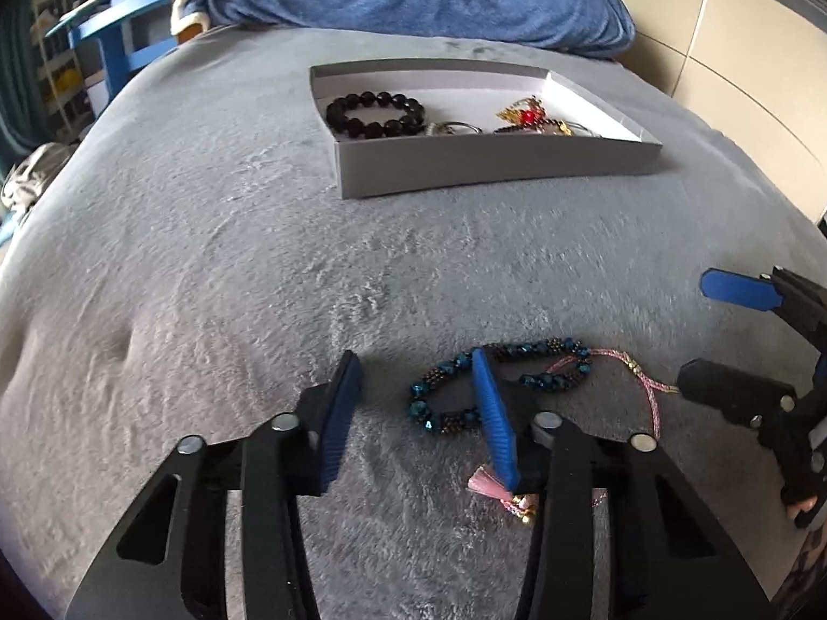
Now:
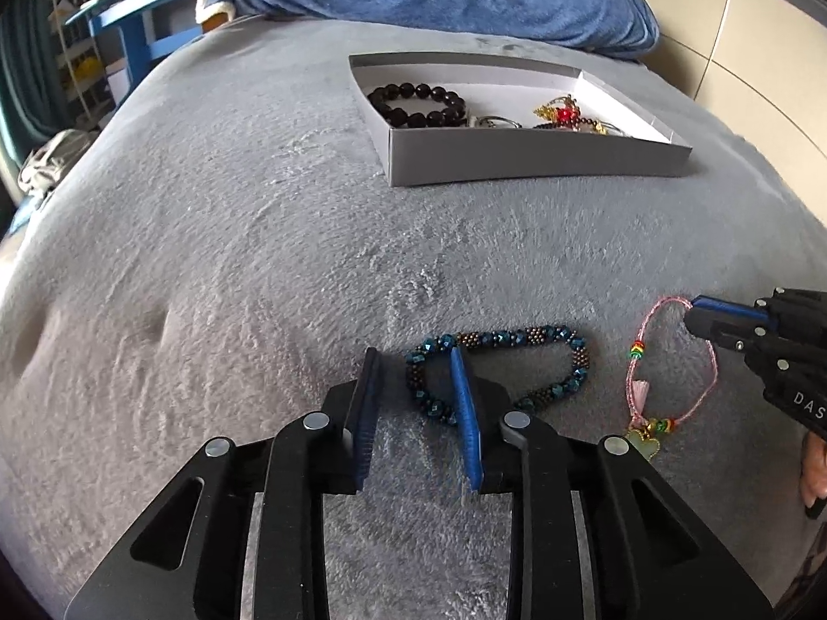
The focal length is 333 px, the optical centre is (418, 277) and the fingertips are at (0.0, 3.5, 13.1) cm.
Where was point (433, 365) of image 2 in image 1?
[375, 377]
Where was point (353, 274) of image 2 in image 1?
[299, 290]
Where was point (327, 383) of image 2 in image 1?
[272, 396]
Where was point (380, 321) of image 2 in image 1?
[325, 335]
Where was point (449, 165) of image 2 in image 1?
[401, 175]
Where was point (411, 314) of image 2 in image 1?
[355, 327]
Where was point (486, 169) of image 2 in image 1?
[440, 177]
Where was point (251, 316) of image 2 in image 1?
[204, 333]
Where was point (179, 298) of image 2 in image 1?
[142, 317]
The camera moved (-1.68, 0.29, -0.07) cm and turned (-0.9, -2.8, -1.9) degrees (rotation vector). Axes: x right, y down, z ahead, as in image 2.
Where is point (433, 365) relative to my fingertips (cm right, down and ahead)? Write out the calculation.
In image 1: (375, 377)
Lens distortion: small
With the camera's turn undone = (375, 377) rotated by (0.9, 2.8, 1.9) degrees = (388, 370)
Parallax in x = 388 - 433 = -45 px
Pixels from centre = 388 - 418 = -30 px
Depth = (focal length × move right - pixels from centre × move ahead) / parallax = (333 × (-1.68) - (-30) × (-0.07)) / (-45) = (-559.44 - 2.1) / (-45) = -561.54 / (-45) = 12.5 cm
Right of the camera = (x - centre x) × depth / focal length = (433 - 418) × 12.5 / 333 = 0.6 cm
Down from the camera = (y - centre y) × depth / focal length = (365 - 277) × 12.5 / 333 = 3.3 cm
From the fingertips = (right, down, depth) - fingertips = (0.6, 3.3, 12.5) - (0.0, 3.5, 13.1) = (0.6, -0.2, -0.6) cm
Is that point where the fingertips would close? yes
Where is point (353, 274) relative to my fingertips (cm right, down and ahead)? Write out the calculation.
In image 1: (299, 290)
Lens distortion: too large to triangulate
Depth ≈ 14.3 cm
Right of the camera = (x - centre x) × depth / focal length = (353 - 418) × 14.3 / 333 = -2.8 cm
Down from the camera = (y - centre y) × depth / focal length = (274 - 277) × 14.3 / 333 = -0.1 cm
From the fingertips = (right, down, depth) - fingertips = (-2.8, -0.1, 14.3) - (0.0, 3.5, 13.1) = (-2.8, -3.6, 1.2) cm
Is that point where the fingertips would close? no
